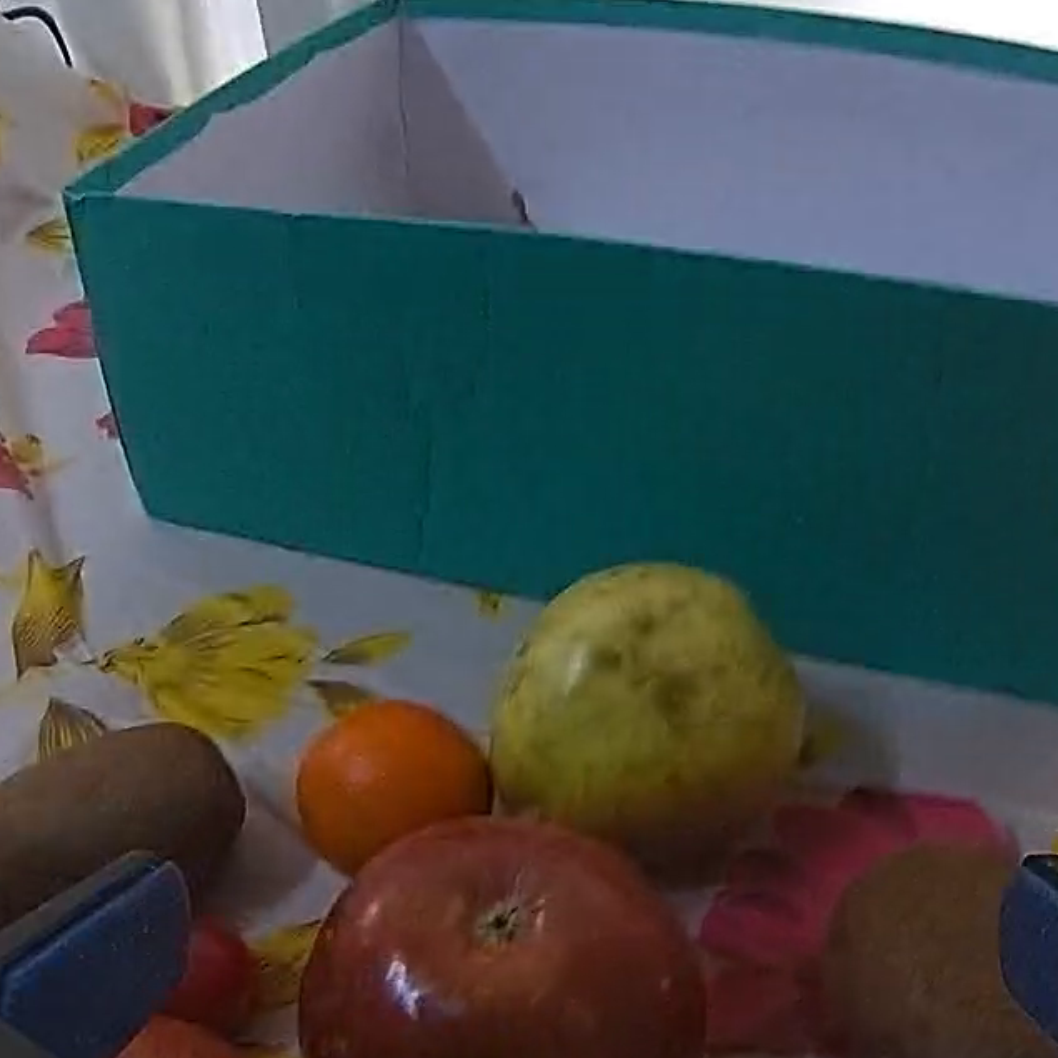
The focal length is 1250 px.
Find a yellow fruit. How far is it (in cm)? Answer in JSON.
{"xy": [650, 707], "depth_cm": 23.6}
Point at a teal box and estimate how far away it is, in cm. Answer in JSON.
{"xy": [502, 292], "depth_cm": 27.1}
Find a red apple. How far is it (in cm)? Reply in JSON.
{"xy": [502, 992], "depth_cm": 18.5}
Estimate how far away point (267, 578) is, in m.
0.343
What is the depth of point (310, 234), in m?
0.277
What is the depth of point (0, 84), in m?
0.508
